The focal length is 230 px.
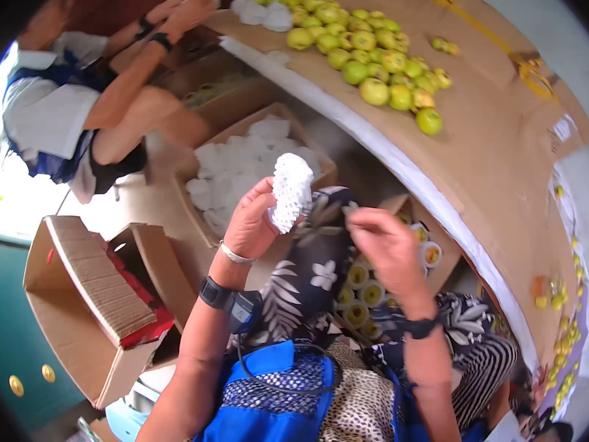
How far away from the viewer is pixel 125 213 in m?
0.773

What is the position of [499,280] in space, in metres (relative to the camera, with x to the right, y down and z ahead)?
(0.501, 0.141, 0.367)

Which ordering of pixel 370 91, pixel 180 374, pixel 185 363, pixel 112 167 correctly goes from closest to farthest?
pixel 180 374, pixel 185 363, pixel 370 91, pixel 112 167

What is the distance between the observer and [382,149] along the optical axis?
0.426 metres

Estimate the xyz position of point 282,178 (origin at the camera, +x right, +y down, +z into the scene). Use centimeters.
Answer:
(-1.4, -4.8, 25.1)

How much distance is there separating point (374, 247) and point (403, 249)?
3.3 cm

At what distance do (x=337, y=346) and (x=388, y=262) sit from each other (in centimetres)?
23.2

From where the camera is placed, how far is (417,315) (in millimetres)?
233

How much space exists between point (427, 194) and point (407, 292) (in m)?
0.281

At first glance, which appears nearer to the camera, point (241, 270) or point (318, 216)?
point (241, 270)

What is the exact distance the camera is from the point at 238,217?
270 mm

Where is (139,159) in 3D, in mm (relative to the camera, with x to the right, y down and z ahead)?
(-503, -202, 587)

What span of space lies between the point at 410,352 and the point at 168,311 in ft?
1.822

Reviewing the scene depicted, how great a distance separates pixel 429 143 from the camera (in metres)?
0.423

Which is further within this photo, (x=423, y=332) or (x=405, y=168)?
(x=405, y=168)

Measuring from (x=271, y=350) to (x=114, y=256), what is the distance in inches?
22.04

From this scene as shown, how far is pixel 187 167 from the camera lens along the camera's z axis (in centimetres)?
55.1

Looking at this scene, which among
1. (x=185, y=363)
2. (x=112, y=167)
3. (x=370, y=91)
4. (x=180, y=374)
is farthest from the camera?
(x=112, y=167)

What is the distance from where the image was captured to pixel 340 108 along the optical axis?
439mm

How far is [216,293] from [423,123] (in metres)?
0.525

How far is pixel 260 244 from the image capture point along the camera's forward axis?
0.301 metres

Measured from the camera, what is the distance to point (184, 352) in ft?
0.902

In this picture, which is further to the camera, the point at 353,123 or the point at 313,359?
the point at 353,123
